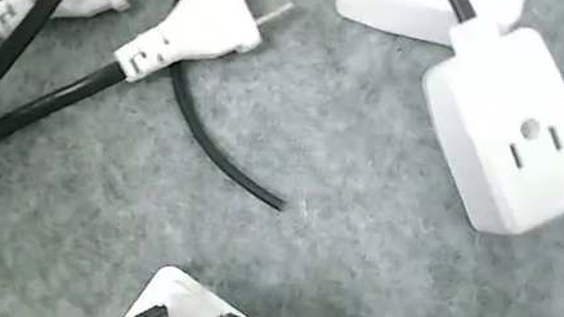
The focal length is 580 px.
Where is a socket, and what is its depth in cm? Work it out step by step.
Pixel: (509, 141)
Edge pixels: (466, 22), (544, 222)
Span in pixels = √((544 − 466)² + (222 − 22)²) = 215 px
Physical span ≈ 5.7 cm
Distance = focal length × physical span / span in pixels = 580 × 5.7 / 215 = 15.4 cm
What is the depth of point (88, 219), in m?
0.171
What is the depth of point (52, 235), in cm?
17.1
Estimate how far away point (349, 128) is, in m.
0.175
